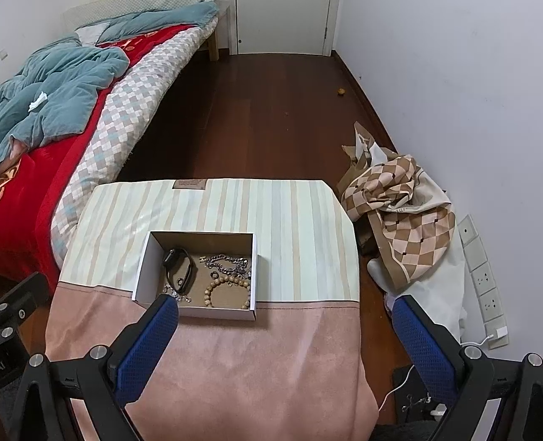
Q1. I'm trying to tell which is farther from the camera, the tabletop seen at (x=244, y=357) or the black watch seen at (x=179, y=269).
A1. black watch

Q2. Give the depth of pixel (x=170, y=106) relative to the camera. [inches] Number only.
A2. 58.1

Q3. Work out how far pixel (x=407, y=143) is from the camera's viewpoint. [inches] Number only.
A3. 40.4

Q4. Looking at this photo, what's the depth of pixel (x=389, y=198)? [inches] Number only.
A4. 29.6

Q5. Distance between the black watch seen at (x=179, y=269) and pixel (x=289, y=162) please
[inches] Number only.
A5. 34.8

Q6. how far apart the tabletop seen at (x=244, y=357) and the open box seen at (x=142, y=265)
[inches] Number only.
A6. 8.0

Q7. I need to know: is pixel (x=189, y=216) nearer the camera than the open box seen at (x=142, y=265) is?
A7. Nope

